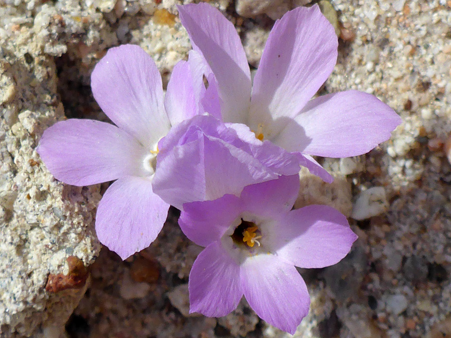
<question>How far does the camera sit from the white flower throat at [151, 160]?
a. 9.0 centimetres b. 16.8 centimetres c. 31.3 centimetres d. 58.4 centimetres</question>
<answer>a.</answer>
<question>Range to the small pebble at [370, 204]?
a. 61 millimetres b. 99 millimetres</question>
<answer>b.</answer>
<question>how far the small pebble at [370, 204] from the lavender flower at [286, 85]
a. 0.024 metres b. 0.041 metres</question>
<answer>a.</answer>
